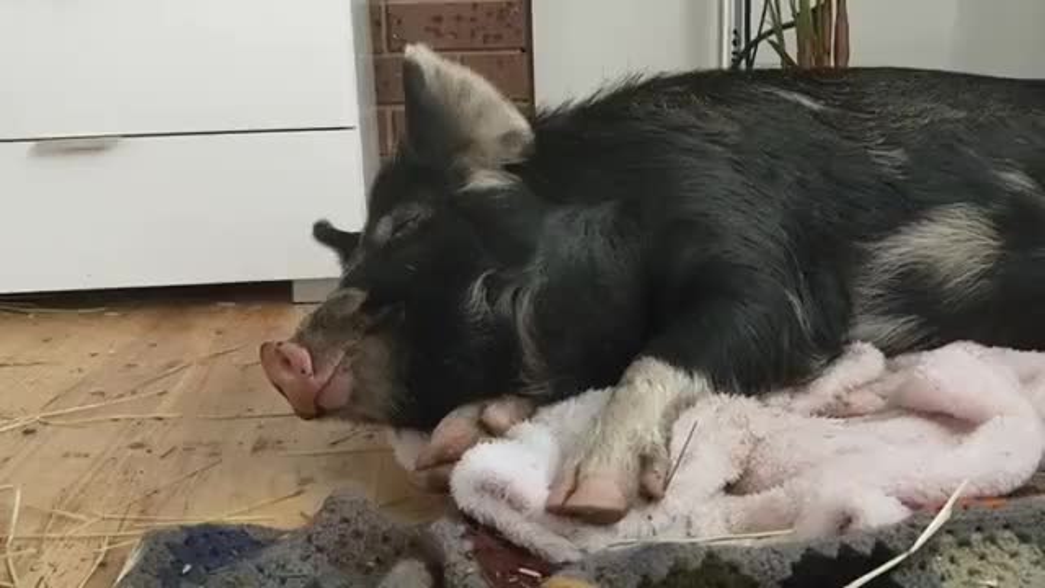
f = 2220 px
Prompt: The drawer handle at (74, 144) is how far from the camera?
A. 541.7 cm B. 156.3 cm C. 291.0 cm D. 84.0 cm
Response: C

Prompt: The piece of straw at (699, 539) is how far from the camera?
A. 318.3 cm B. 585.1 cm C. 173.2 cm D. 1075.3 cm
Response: C

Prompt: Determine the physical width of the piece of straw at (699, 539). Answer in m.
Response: 0.004 m

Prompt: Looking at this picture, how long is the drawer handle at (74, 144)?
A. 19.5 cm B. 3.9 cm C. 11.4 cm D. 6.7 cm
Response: C

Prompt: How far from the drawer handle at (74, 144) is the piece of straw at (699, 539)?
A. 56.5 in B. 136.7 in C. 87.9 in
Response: A

